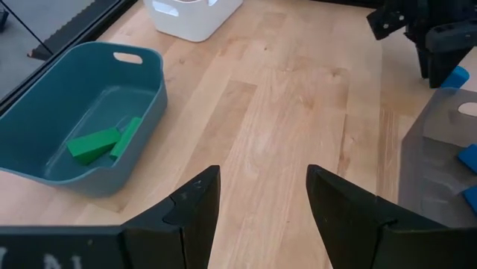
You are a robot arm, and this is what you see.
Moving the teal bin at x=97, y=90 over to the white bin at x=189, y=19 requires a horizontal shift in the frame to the right.
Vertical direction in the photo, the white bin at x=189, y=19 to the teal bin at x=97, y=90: down.
